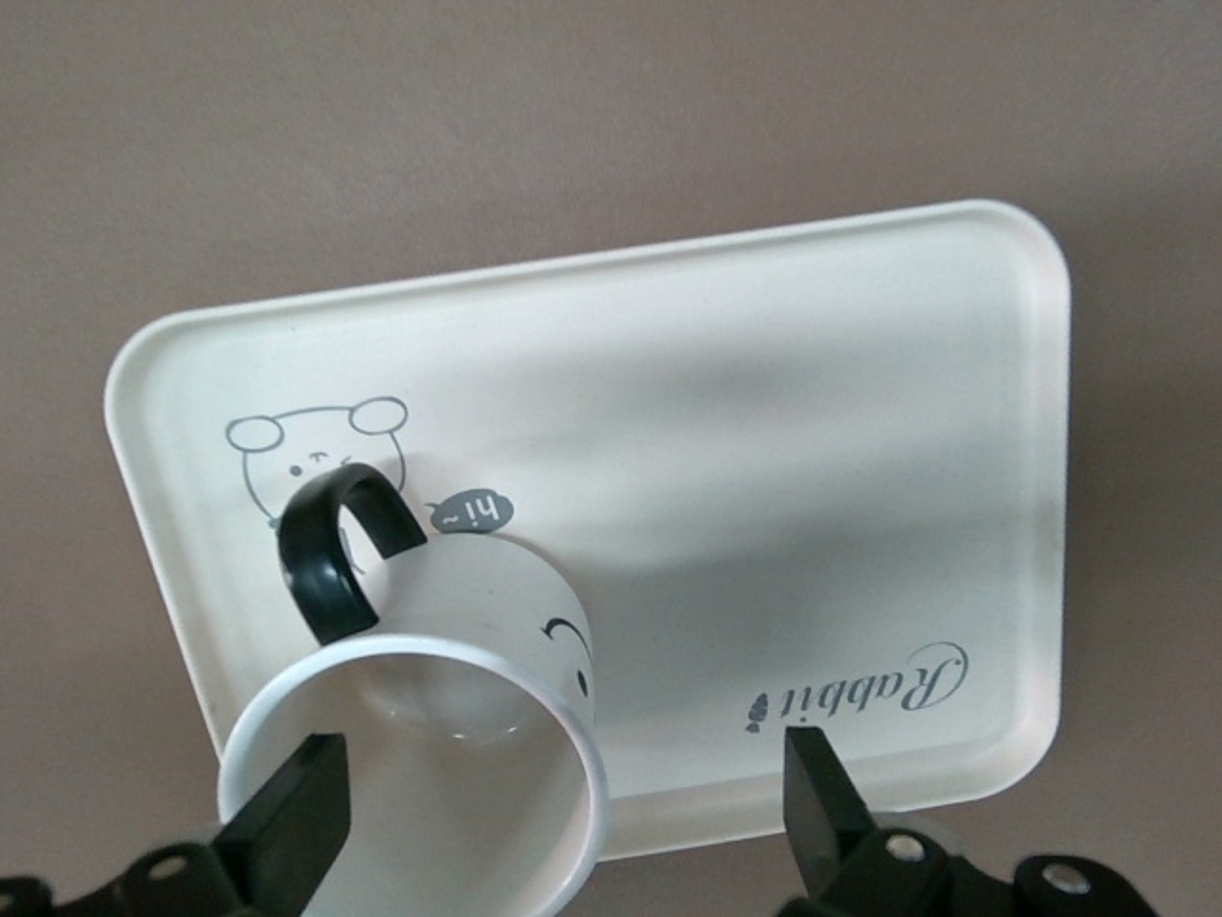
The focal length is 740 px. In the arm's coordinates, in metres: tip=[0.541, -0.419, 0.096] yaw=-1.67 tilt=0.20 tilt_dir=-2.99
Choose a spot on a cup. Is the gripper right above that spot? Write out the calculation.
Cup: at (455, 686)
Where the gripper would land: (571, 691)
Error right in the picture ≈ -0.044 m
Error up in the picture ≈ -0.046 m
Picture right, in the arm's axes = (cos(yaw), sin(yaw)) = (cos(-1.67), sin(-1.67)) = (-0.099, -0.995)
Picture up, in the arm's axes = (-sin(yaw), cos(yaw)) = (0.995, -0.099)
Move = error right × picture right + error up × picture up = -0.044 × (-0.099, -0.995) + (-0.046) × (0.995, -0.099) = (-0.041, 0.048) m
Goal = tip + move = (0.541, -0.419) + (-0.041, 0.048) = (0.500, -0.371) m
Distance to move = √((-0.041)² + 0.048²) = 0.063 m
Lined up (within 0.02 m)? 0.063 ≥ 0.02, so no
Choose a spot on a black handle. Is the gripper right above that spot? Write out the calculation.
Black handle: at (319, 574)
Where the gripper would land: (571, 691)
Error right in the picture ≈ -0.059 m
Error up in the picture ≈ 0.031 m
Picture right, in the arm's axes = (cos(yaw), sin(yaw)) = (cos(-1.67), sin(-1.67)) = (-0.099, -0.995)
Picture up, in the arm's axes = (-sin(yaw), cos(yaw)) = (0.995, -0.099)
Move = error right × picture right + error up × picture up = -0.059 × (-0.099, -0.995) + 0.031 × (0.995, -0.099) = (0.037, 0.056) m
Goal = tip + move = (0.541, -0.419) + (0.037, 0.056) = (0.578, -0.363) m
Distance to move = √(0.037² + 0.056²) = 0.067 m
Lined up (within 0.02 m)? 0.067 ≥ 0.02, so no
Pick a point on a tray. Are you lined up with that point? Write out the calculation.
Tray: at (778, 444)
Where the gripper would land: (571, 691)
Error right in the picture ≈ 0.072 m
Error up in the picture ≈ 0.041 m
Picture right, in the arm's axes = (cos(yaw), sin(yaw)) = (cos(-1.67), sin(-1.67)) = (-0.099, -0.995)
Picture up, in the arm's axes = (-sin(yaw), cos(yaw)) = (0.995, -0.099)
Move = error right × picture right + error up × picture up = 0.072 × (-0.099, -0.995) + 0.041 × (0.995, -0.099) = (0.034, -0.076) m
Goal = tip + move = (0.541, -0.419) + (0.034, -0.076) = (0.575, -0.495) m
Distance to move = √(0.034² + (-0.076)²) = 0.083 m
Lined up (within 0.02 m)? 0.083 ≥ 0.02, so no
